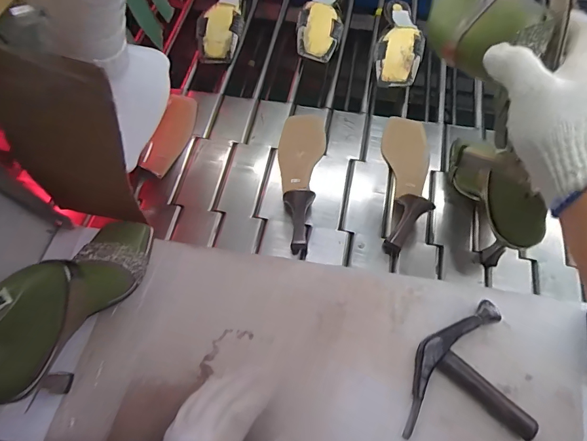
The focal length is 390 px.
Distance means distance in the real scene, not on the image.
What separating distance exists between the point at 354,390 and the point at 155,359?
22.4 cm

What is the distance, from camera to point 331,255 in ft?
1.810

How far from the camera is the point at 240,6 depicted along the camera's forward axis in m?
0.707

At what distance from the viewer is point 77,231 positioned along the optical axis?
1.724 feet

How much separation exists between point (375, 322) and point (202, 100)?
0.475m

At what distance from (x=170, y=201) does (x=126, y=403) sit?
28.7 cm

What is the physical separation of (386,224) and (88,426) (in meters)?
0.441

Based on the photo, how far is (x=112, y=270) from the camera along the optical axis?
0.429m

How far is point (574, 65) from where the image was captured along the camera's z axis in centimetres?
30.2

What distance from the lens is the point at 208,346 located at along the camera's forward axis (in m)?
0.450

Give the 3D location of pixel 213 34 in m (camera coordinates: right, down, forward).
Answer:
(-0.144, -0.334, 0.705)

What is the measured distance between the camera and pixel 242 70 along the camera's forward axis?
3.286 feet

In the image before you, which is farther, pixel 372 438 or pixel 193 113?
pixel 193 113

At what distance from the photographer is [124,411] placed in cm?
42.6

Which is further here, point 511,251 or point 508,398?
point 511,251

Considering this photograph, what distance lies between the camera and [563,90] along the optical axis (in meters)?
0.278

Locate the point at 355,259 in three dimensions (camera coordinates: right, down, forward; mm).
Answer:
(87, 55, 545)

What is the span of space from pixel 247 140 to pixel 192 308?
30.0 cm

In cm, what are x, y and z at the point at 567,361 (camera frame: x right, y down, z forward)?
(31.0, 15.9, 42.8)

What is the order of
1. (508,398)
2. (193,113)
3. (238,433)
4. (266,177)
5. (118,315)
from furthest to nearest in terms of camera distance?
(193,113), (266,177), (118,315), (508,398), (238,433)

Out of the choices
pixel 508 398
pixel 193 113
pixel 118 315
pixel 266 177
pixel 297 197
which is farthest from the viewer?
pixel 193 113

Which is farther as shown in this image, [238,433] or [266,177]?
[266,177]

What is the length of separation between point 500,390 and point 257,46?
3.029ft
